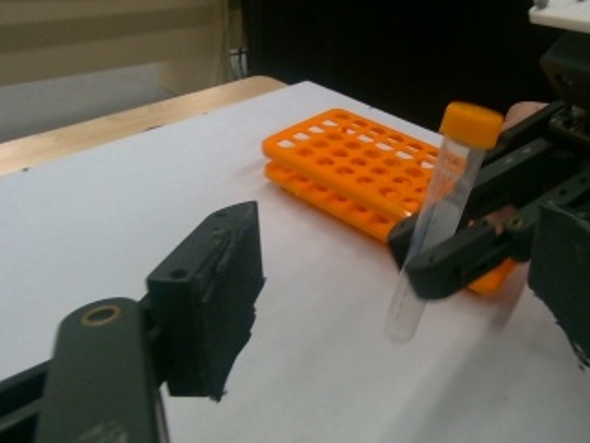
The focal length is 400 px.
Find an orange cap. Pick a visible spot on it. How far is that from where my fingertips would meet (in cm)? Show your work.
Where the fingertips would meet: pixel (391, 228), depth ~ 11.2 cm
Orange cap: pixel (471, 124), depth ~ 13.9 cm
Ahead = object depth - fingertip depth = 13.9 - 11.2 = 2.7 cm
Right of the fingertips ~ 3.0 cm
Down from the fingertips ~ -3.6 cm
Straight-line distance = sqrt(ahead**2 + right**2 + down**2) = sqrt(2.7**2 + 3.0**2 + (-3.6)**2) = 5.4 cm
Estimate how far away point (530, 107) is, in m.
0.217
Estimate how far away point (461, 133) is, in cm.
14.1
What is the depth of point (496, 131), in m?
0.139
